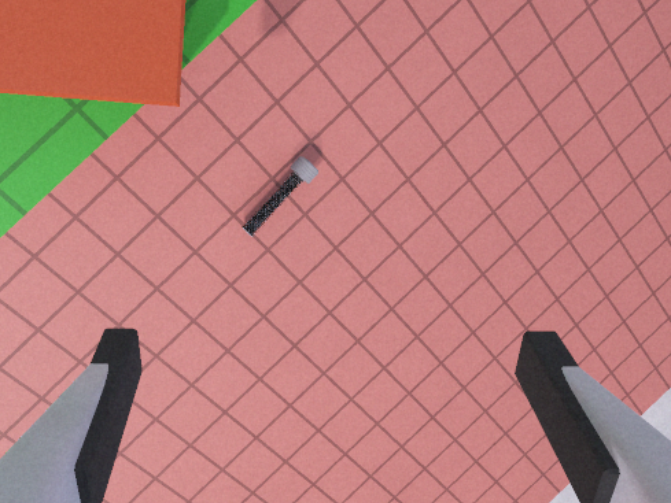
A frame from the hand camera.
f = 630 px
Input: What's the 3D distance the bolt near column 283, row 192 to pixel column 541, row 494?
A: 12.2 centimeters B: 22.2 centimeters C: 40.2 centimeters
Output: B
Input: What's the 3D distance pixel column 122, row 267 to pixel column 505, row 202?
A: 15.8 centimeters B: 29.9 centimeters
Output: A
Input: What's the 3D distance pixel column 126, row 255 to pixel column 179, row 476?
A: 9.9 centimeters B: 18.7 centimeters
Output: A
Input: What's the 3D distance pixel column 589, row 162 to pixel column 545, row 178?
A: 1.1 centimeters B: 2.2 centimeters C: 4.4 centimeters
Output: B
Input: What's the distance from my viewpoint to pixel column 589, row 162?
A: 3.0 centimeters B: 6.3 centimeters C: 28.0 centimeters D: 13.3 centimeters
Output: C
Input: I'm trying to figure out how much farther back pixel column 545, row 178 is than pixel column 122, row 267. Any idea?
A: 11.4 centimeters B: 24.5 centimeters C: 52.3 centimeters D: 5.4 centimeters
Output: D
